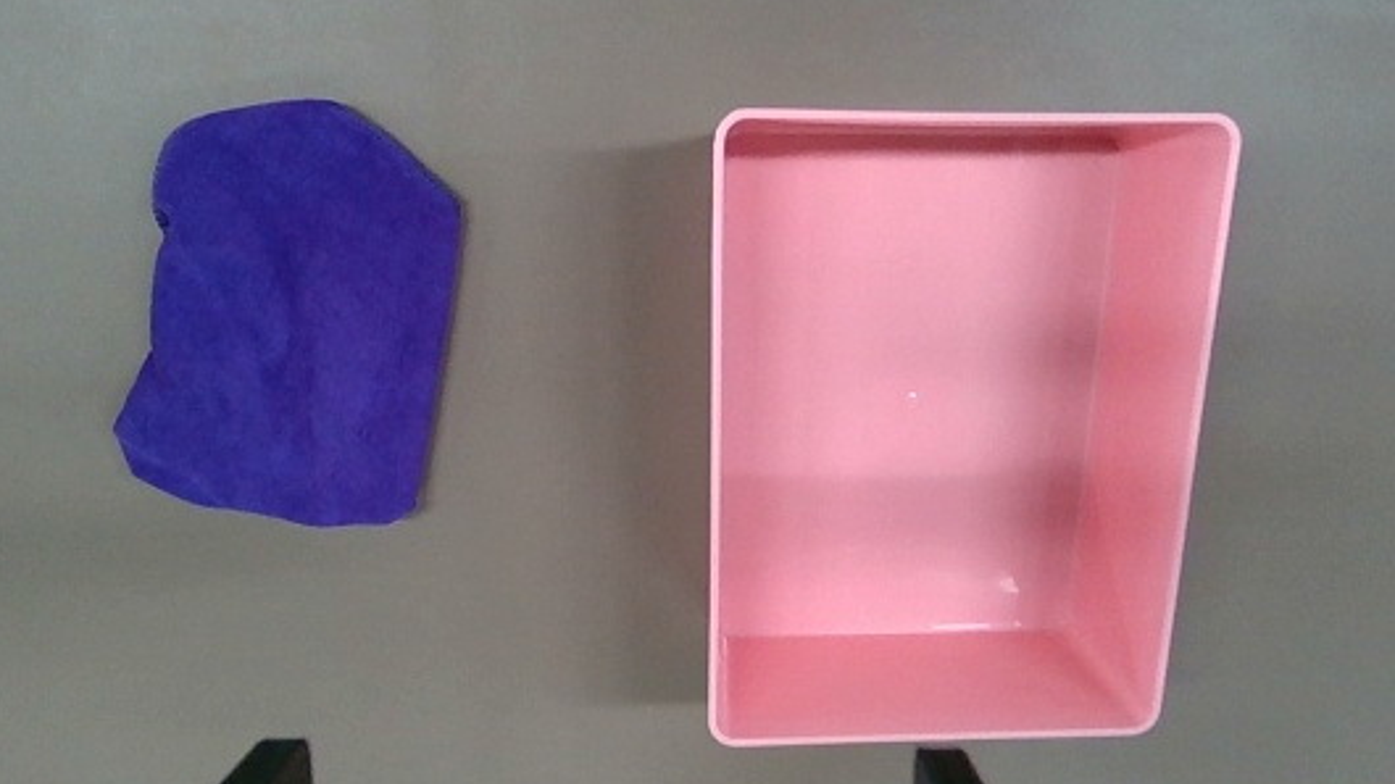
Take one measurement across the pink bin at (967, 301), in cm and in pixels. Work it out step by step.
Real size ~ 25.2 cm
Opposite edges: (714, 426), (1196, 430)
Size in the image = sqrt((1196 - 714)**2 + (430 - 426)**2) = 482 px
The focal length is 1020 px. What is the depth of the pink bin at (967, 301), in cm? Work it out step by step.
Depth = focal length * real size / size in the image = 1020 * 25.2 / 482 = 53.3 cm
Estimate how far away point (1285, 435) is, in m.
0.61
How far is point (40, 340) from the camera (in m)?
0.56
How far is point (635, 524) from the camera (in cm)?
60.6
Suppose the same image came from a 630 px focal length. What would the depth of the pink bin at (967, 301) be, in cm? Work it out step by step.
Depth = focal length * real size / size in the image = 630 * 25.2 / 482 = 32.9 cm
